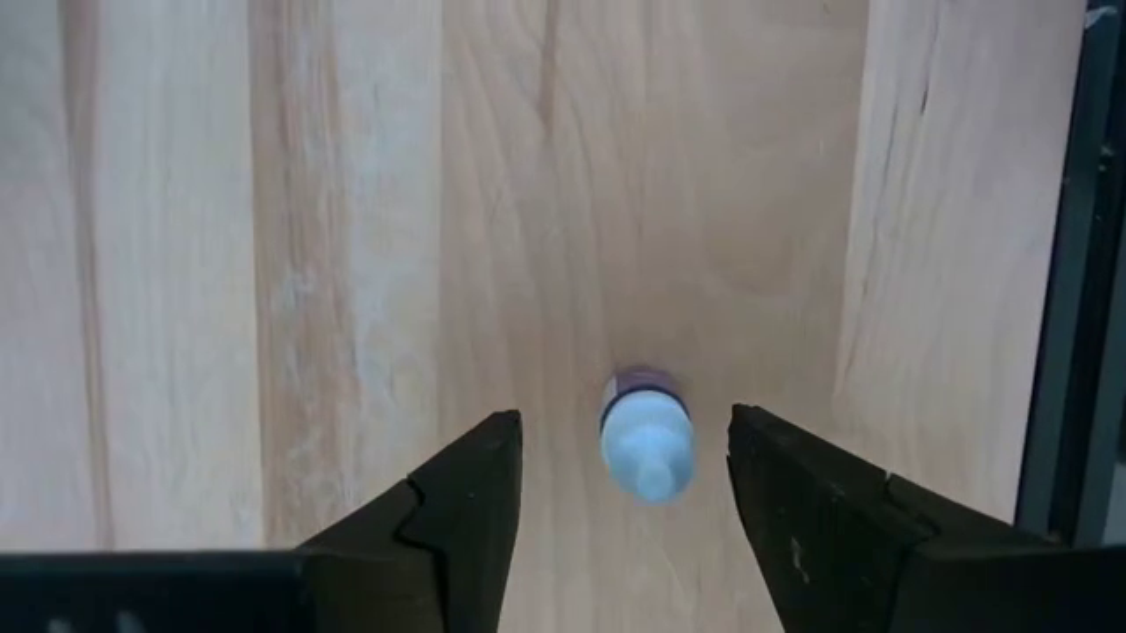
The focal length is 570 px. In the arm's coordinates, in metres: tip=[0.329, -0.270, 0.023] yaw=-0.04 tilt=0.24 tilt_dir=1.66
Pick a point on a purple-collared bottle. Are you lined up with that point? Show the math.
Purple-collared bottle: at (646, 433)
Spot straight below the gripper: (618, 413)
Error right in the image ≈ 0.005 m
Error up in the image ≈ -0.003 m
Image right, in the arm's axes = (cos(yaw), sin(yaw)) = (cos(-0.04), sin(-0.04)) = (0.999, -0.040)
Image up, in the arm's axes = (-sin(yaw), cos(yaw)) = (0.040, 0.999)
Move = error right × image right + error up × image up = 0.005 × (0.999, -0.040) + (-0.003) × (0.040, 0.999) = (0.005, -0.003) m
Target = tip + move = (0.329, -0.270) + (0.005, -0.003) = (0.334, -0.273) m
Distance to move = √(0.005² + (-0.003)²) = 0.006 m
Lined up (within 0.02 m)? 0.006 < 0.02, so yes
